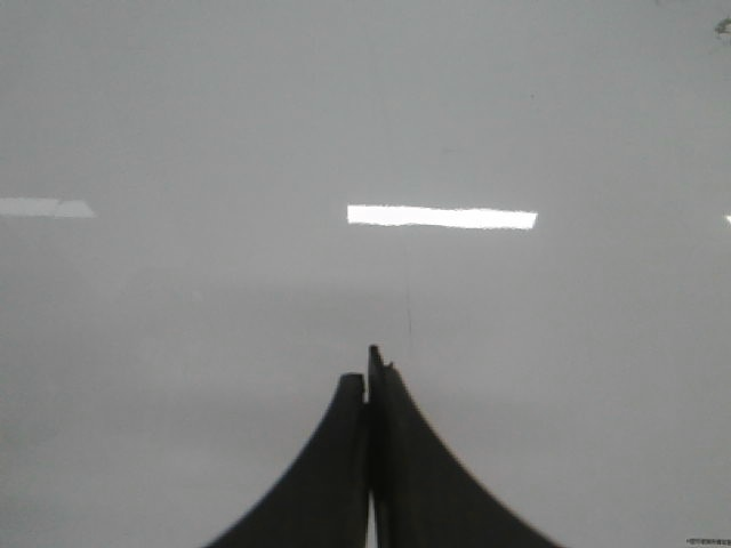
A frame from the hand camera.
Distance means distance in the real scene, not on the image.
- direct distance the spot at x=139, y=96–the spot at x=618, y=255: 11.1 inches
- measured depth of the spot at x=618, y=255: 12.3 inches
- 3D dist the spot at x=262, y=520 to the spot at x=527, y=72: 11.7 inches
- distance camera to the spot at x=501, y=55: 12.3 inches
